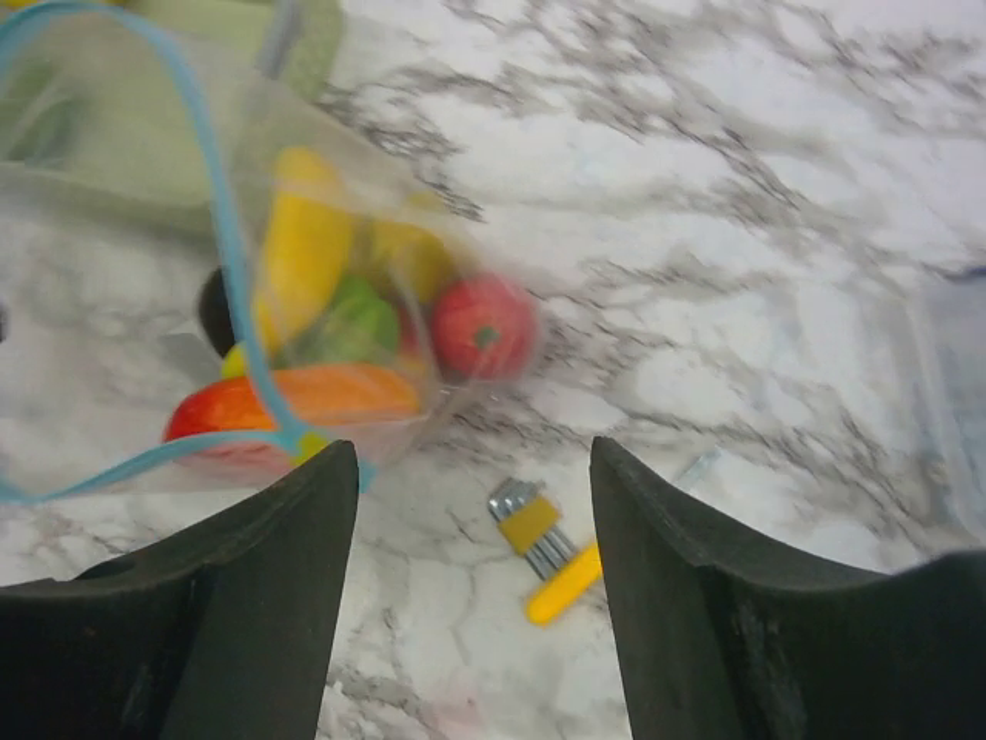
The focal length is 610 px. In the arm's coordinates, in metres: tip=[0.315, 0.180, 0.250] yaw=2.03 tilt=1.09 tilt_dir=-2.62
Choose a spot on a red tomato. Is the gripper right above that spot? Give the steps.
Red tomato: at (481, 327)
Going straight down, the gripper lands at: (528, 483)
Error right in the image ~ -0.019 m
Error up in the image ~ 0.081 m
Image right, in the arm's axes = (cos(yaw), sin(yaw)) = (cos(2.03), sin(2.03)) = (-0.443, 0.896)
Image up, in the arm's axes = (-sin(yaw), cos(yaw)) = (-0.896, -0.443)
Move = error right * image right + error up * image up = -0.019 * (-0.443, 0.896) + 0.081 * (-0.896, -0.443) = (-0.064, -0.053) m
New position = tip + move = (0.315, 0.180) + (-0.064, -0.053) = (0.251, 0.127) m
Length of the move = sqrt((-0.064)**2 + (-0.053)**2) = 0.083 m
Lined up (within 0.02 m)? 0.083 >= 0.02, so no
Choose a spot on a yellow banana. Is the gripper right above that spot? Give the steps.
Yellow banana: at (301, 247)
Going straight down, the gripper lands at: (528, 483)
Error right in the image ~ -0.092 m
Error up in the image ~ 0.101 m
Image right, in the arm's axes = (cos(yaw), sin(yaw)) = (cos(2.03), sin(2.03)) = (-0.443, 0.896)
Image up, in the arm's axes = (-sin(yaw), cos(yaw)) = (-0.896, -0.443)
Move = error right * image right + error up * image up = -0.092 * (-0.443, 0.896) + 0.101 * (-0.896, -0.443) = (-0.050, -0.127) m
New position = tip + move = (0.315, 0.180) + (-0.050, -0.127) = (0.265, 0.053) m
Length of the move = sqrt((-0.050)**2 + (-0.127)**2) = 0.136 m
Lined up (within 0.02 m)? 0.136 >= 0.02, so no
